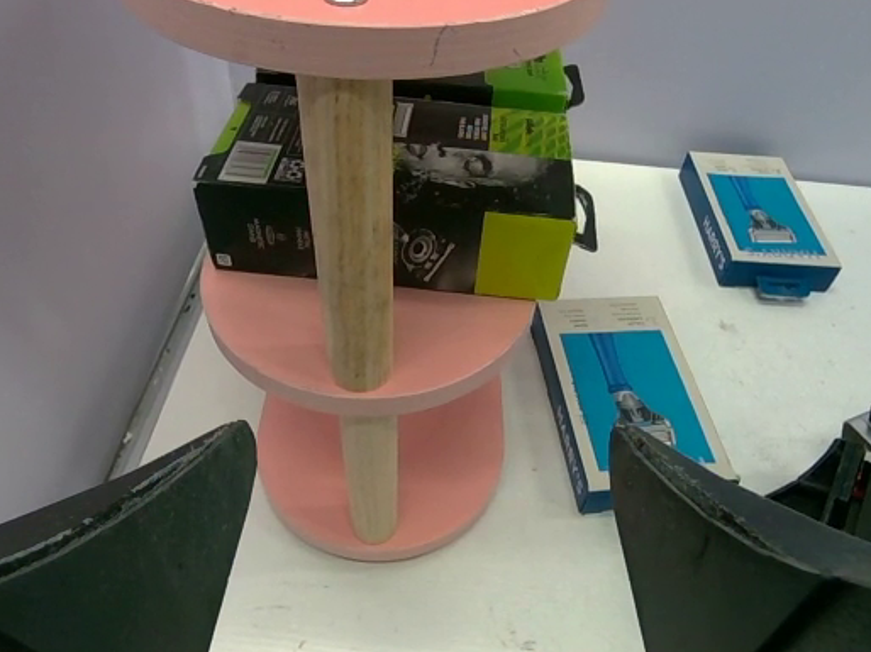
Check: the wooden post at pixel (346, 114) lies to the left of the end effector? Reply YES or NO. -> YES.
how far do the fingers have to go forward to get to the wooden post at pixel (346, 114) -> 0.101 m.
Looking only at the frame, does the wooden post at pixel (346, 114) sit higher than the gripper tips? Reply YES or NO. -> YES.
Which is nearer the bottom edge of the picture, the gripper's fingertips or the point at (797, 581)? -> The point at (797, 581).
